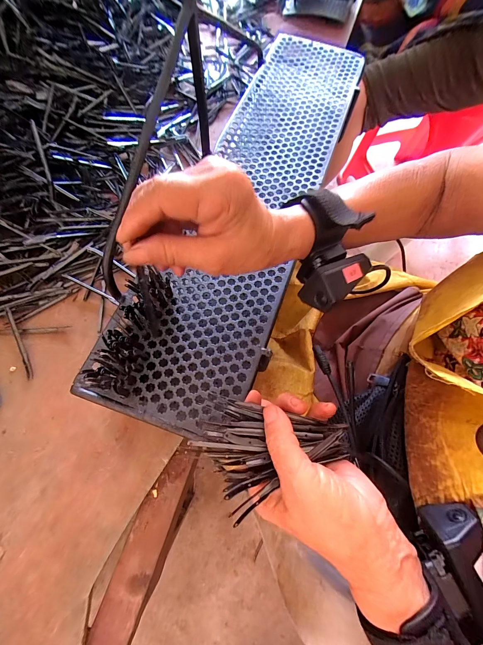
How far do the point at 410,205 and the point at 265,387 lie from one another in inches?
9.80

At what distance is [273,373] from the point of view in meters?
0.36

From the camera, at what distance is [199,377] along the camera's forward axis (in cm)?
23.6

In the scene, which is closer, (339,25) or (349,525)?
(349,525)

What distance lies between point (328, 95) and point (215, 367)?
420 mm

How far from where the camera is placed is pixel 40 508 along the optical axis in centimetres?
27.2

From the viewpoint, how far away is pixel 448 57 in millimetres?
578

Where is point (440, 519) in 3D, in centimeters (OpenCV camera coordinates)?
(13.4, 13.2, 18.4)

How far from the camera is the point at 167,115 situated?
478 mm

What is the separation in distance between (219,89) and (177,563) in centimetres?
107.1

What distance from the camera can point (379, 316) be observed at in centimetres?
35.6

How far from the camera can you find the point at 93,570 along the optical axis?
0.26m

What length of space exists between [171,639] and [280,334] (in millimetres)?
782

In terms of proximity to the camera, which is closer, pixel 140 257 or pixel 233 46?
pixel 140 257

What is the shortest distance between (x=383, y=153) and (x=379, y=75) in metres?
0.63

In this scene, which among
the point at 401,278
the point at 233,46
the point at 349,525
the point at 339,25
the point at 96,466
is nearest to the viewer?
the point at 349,525

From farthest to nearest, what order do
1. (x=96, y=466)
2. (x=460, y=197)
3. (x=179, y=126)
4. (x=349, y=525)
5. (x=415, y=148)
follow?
(x=415, y=148) → (x=179, y=126) → (x=96, y=466) → (x=460, y=197) → (x=349, y=525)

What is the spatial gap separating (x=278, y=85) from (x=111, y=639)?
66.9 cm

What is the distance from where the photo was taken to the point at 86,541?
0.26m

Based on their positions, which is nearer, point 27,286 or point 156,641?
point 27,286

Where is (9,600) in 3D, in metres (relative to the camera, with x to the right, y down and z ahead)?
(-0.208, 0.249, 0.245)

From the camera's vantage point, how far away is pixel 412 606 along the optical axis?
0.494 ft

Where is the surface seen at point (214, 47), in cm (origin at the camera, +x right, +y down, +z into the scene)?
(-5.4, -55.0, 54.7)
